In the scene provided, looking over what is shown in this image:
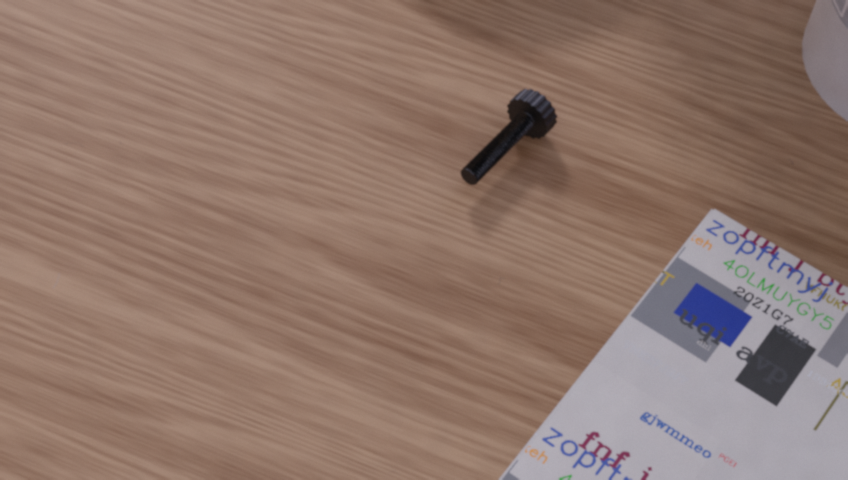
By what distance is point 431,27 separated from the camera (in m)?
0.735

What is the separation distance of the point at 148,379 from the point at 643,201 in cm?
20.2

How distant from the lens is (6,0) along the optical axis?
722mm

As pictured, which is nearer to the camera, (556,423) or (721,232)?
(556,423)

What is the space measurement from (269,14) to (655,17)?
0.160 metres

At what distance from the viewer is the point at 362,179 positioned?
0.687m

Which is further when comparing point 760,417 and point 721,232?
point 721,232

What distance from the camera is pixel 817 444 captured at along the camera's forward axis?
0.619 metres

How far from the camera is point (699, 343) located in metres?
0.638

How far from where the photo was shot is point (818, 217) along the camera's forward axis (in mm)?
696

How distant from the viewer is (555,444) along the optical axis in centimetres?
60.9

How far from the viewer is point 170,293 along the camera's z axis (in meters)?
0.649

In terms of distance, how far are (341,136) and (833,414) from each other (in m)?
0.213

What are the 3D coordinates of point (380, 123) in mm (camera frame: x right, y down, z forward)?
(-17, -45, 703)

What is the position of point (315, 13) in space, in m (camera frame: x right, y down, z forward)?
(-0.044, -0.092, 0.734)

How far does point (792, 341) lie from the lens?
25.30 inches

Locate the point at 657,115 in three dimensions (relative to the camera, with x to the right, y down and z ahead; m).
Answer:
(0.093, -0.050, 0.719)

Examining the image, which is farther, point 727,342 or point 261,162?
point 261,162

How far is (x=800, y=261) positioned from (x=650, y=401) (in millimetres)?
87

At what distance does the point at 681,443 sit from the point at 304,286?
147 mm
